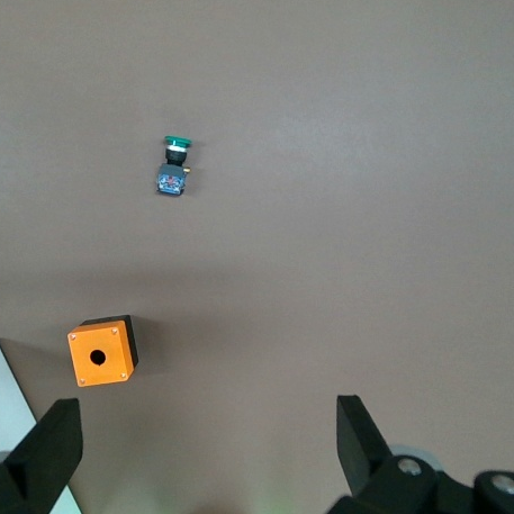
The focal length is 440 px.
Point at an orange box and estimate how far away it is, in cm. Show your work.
Position in the image: (104, 351)
Edge pixels: (97, 319), (109, 382)
Span in pixels = sqrt((109 - 97)**2 + (382 - 319)**2) = 64 px
True span ~ 8.9 cm
Distance = focal length * true span / span in pixels = 440 * 8.9 / 64 = 61.2 cm
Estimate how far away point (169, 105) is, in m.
0.613
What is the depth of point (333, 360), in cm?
65.7
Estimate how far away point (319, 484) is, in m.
0.684
